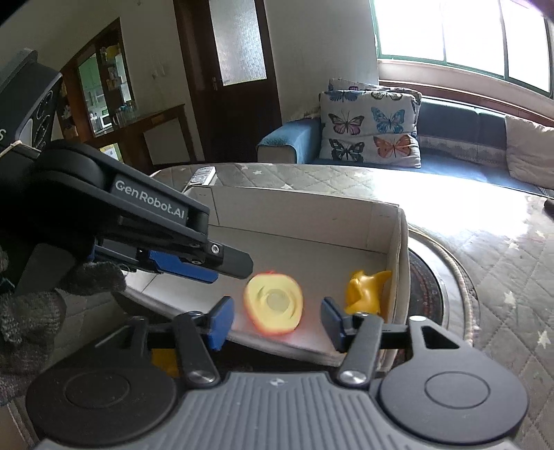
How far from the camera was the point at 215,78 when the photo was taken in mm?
2089

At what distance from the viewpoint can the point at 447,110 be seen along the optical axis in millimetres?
1276

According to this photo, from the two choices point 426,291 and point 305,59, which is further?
point 305,59

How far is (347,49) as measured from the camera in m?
1.412

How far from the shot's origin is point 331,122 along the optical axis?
144.0cm

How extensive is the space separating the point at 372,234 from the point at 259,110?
83.87 inches

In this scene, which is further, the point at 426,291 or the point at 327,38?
the point at 327,38

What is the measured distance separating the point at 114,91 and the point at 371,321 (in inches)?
142.67

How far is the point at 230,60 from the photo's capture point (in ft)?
6.609

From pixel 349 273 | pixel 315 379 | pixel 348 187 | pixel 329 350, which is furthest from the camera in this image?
pixel 348 187

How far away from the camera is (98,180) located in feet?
0.255

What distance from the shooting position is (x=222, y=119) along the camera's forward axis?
2.259 metres

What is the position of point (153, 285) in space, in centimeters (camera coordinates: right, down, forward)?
(-15.2, 5.8, 29.5)

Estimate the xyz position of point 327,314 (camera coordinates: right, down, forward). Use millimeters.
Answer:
(24, 34, 113)

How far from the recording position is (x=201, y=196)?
0.351 meters

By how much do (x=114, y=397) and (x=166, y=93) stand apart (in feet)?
8.874

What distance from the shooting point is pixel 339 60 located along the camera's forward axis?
1.479 metres

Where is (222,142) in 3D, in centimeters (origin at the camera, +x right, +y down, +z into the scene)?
(-51.7, -95.5, 237.5)

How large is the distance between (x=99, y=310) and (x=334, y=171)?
1.598 feet

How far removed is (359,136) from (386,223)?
1.313m

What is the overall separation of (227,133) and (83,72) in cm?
298.6

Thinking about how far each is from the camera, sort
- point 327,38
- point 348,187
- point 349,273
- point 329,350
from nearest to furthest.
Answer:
1. point 329,350
2. point 349,273
3. point 348,187
4. point 327,38

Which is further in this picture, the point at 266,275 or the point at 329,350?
the point at 266,275
